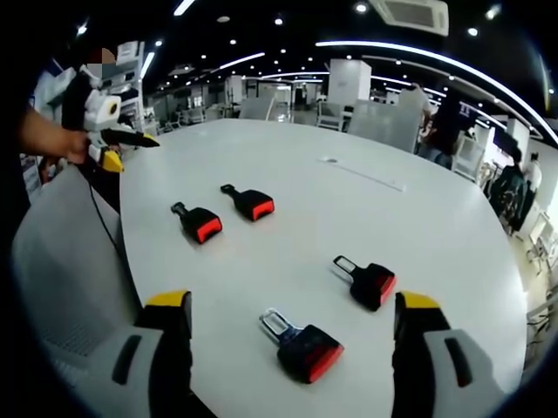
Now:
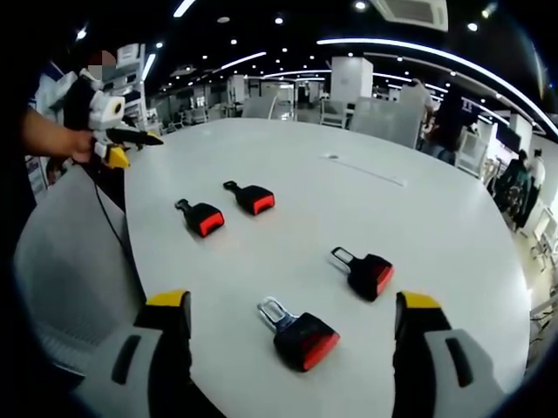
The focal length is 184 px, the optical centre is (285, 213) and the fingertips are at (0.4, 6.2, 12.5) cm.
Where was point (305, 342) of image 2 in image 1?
[310, 355]
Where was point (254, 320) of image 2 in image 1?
[255, 331]
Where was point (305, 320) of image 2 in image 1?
[309, 333]
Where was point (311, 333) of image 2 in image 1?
[316, 345]
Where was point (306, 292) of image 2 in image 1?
[308, 301]
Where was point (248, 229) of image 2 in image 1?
[247, 235]
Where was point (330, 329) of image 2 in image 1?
[334, 342]
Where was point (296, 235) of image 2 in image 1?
[297, 242]
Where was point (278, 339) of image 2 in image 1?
[282, 351]
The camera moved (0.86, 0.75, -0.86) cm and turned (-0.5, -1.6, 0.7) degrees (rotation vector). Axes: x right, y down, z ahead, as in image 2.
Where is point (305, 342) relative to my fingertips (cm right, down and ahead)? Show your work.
Match in image 1: (310, 355)
Lens distortion: too large to triangulate
Depth ~ 13.0 cm
Right of the camera ~ 1.7 cm
Down from the camera ~ 11.2 cm
Offset = (right, down, depth) - fingertips = (1.7, 11.2, 13.0) - (0.4, 6.2, 12.5) = (1.3, 5.0, 0.5) cm
Between the fingers? no
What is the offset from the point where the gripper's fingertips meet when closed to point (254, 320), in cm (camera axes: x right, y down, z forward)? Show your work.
Match in image 1: (255, 331)
Lens distortion: too large to triangulate
Depth ~ 17.4 cm
Right of the camera ~ -3.4 cm
Down from the camera ~ 11.6 cm
Offset = (right, down, depth) - fingertips = (-3.4, 11.6, 17.4) - (0.4, 6.2, 12.5) = (-3.8, 5.4, 4.9) cm
Between the fingers? no
